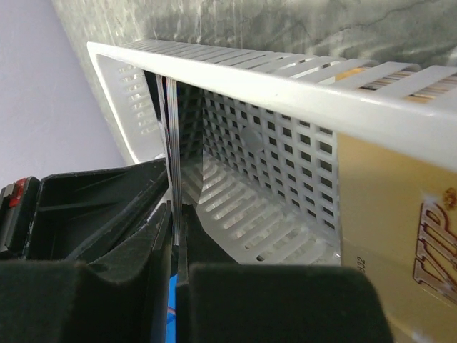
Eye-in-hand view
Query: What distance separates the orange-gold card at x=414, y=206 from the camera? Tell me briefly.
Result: Approximately 0.070 meters.
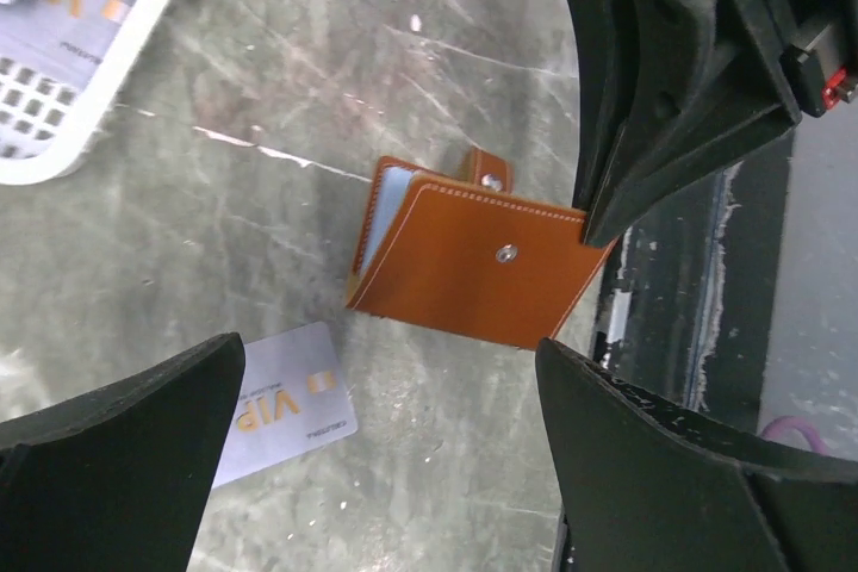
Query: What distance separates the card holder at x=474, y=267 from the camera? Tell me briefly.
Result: Approximately 0.209 meters.
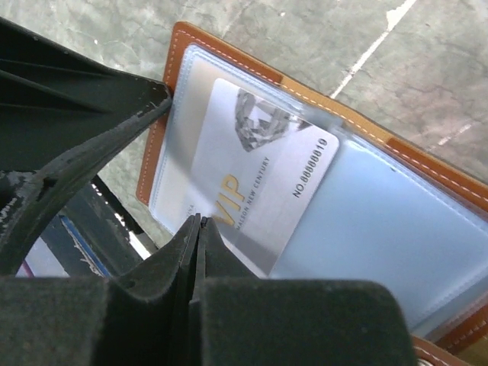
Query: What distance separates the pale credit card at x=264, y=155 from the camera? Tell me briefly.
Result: Approximately 0.130 meters.
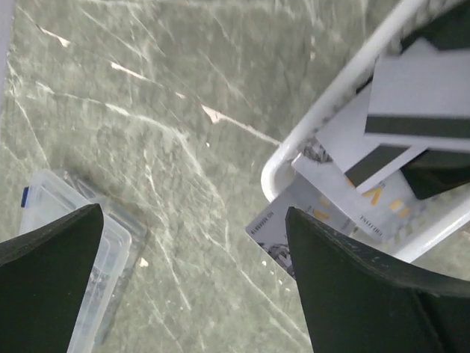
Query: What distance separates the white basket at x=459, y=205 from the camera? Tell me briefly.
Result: Approximately 0.184 meters.
